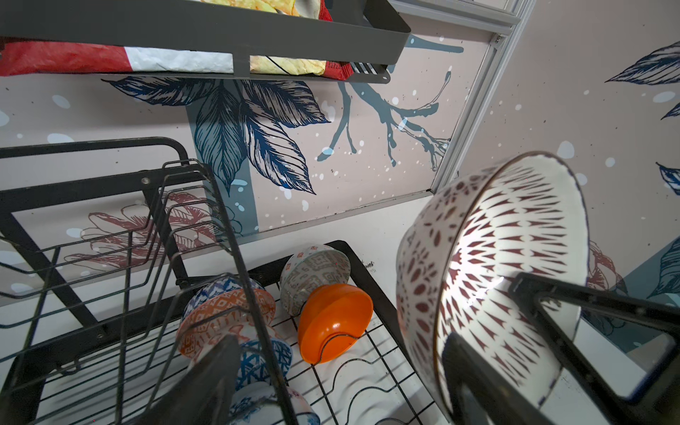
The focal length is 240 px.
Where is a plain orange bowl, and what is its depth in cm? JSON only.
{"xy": [336, 315], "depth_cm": 30.2}
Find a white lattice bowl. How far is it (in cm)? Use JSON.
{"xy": [501, 225], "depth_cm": 14.6}
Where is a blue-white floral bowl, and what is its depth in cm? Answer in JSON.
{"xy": [253, 409], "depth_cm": 20.1}
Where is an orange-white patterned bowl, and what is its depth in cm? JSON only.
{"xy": [197, 335], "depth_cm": 26.7}
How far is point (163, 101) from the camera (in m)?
0.348
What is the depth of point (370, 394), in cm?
32.3
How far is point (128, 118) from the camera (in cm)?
33.9
